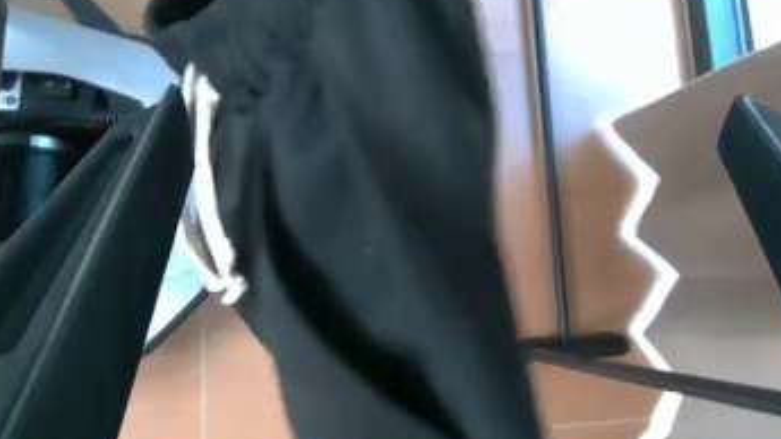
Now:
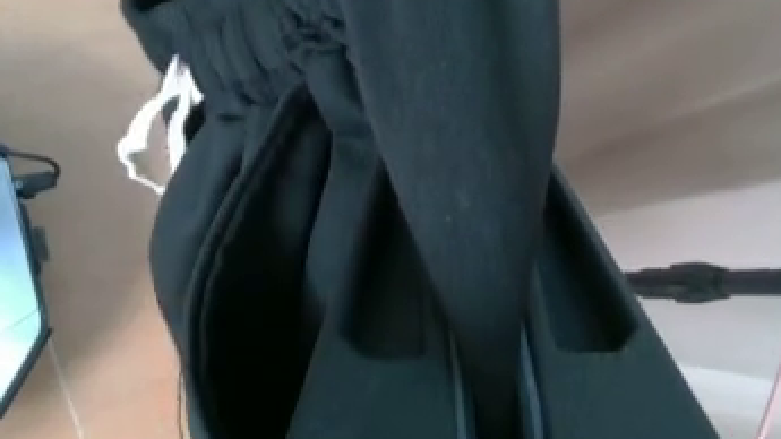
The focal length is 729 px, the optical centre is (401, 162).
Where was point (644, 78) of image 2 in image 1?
out of view
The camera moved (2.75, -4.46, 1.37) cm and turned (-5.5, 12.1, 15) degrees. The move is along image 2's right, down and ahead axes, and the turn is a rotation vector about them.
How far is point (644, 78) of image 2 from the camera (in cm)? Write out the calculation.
In image 1: out of view, so can't triangulate
Depth by eye ~ 99.2 cm
